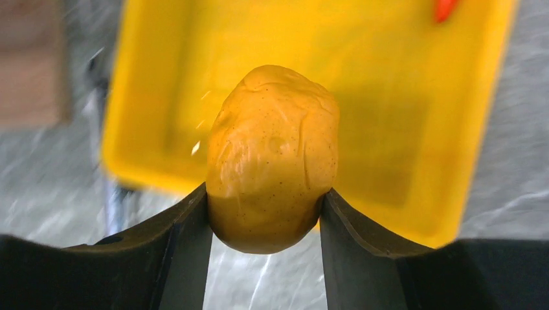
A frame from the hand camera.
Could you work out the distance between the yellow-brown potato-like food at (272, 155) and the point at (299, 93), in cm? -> It's about 3.0cm.
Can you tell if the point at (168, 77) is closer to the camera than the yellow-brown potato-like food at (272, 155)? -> no
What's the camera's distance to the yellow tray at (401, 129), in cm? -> 22.9cm.
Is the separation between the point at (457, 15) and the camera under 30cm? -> yes
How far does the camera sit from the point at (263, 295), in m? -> The depth is 0.253m.
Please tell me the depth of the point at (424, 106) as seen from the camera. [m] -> The depth is 0.220m.
